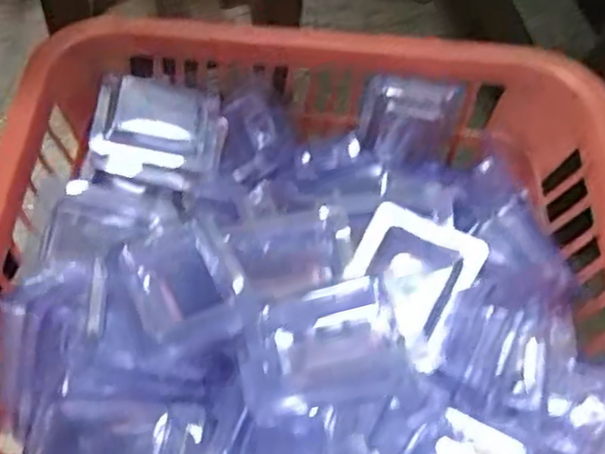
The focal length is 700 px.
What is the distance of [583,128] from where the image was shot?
18.92 inches

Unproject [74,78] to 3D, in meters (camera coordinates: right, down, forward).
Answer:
(-0.159, -0.104, 0.471)

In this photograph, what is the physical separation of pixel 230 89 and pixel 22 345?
235 mm

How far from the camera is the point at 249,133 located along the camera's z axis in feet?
1.719

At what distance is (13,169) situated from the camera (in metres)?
0.403

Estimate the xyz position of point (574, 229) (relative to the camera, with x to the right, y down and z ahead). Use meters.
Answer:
(0.166, 0.001, 0.466)

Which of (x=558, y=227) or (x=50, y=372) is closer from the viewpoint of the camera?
(x=50, y=372)

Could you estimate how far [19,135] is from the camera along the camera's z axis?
414 millimetres

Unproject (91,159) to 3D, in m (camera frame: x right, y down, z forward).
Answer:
(-0.145, -0.046, 0.465)

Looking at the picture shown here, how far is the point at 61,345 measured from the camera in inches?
14.72

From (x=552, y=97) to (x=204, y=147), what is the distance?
0.234 metres

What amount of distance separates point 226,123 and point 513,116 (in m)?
0.199

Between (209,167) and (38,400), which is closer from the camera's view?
(38,400)

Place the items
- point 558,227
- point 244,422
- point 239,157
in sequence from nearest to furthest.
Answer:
point 244,422 → point 558,227 → point 239,157

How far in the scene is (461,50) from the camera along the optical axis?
498 millimetres

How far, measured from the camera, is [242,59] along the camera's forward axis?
0.496 m

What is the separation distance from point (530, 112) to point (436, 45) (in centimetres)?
7.8

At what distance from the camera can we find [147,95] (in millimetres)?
471

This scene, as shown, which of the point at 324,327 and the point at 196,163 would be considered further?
the point at 196,163

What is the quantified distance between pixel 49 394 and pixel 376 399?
0.577ft

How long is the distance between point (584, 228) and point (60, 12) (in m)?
0.475

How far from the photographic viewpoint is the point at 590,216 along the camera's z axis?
17.99 inches

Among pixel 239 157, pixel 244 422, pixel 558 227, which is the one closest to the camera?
pixel 244 422
